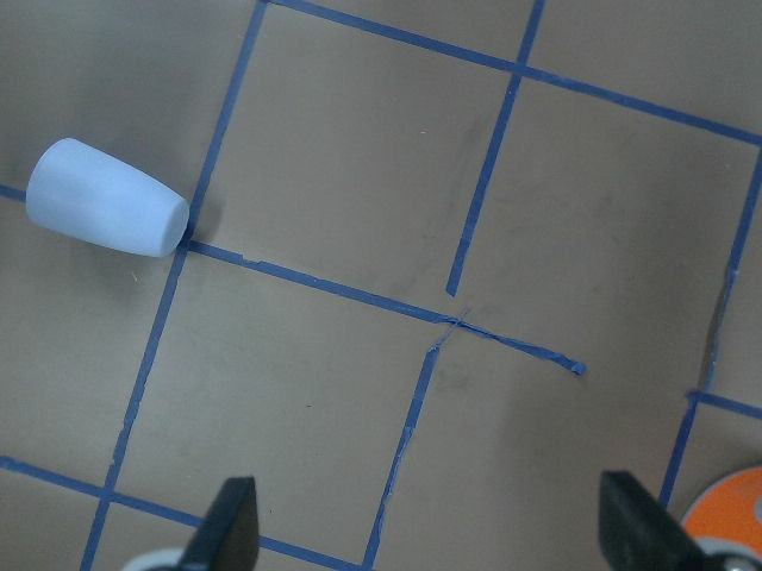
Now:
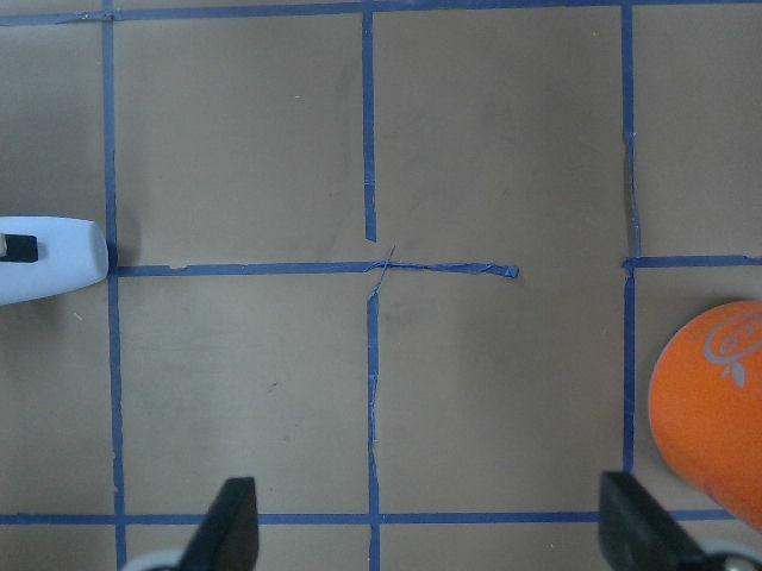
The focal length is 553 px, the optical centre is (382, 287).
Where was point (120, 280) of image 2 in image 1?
[189, 254]
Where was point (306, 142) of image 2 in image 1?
[417, 178]
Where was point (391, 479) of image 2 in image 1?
[394, 538]
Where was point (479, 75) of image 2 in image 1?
[604, 168]
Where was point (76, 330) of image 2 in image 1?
[128, 289]
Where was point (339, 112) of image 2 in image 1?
[459, 160]
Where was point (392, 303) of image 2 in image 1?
[451, 363]
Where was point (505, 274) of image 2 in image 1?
[571, 368]
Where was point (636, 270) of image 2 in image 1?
[699, 404]
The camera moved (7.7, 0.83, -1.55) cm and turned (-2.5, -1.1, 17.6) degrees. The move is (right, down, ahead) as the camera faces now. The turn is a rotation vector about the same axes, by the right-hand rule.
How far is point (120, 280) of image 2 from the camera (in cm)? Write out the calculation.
Match in image 1: (189, 254)
Lens distortion: small
With the camera's turn undone = (189, 254) rotated by (2.5, 1.1, -17.6) degrees = (196, 288)
Disparity in x = 196 − 120 = 76 px
Pixels from centre = 196 − 382 = -186 px
Depth = (focal length × move right − pixels from centre × move ahead) ÷ disparity = (553 × 7.7 − (-186) × (-1.55)) ÷ 76 = (4258.1 − 288.3) ÷ 76 = 3969.8 ÷ 76 = 52.2 cm
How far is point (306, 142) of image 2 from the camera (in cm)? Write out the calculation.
Match in image 1: (417, 178)
Lens distortion: small
With the camera's turn undone = (417, 178) rotated by (2.5, 1.1, -17.6) degrees = (389, 146)
Disparity in x = 389 − 306 = 83 px
Pixels from centre = 389 − 382 = 7 px
Depth = (focal length × move right − pixels from centre × move ahead) ÷ disparity = (553 × 7.7 − 7 × (-1.55)) ÷ 83 = (4258.1 − (-10.85)) ÷ 83 = 4268.95 ÷ 83 = 51.4 cm
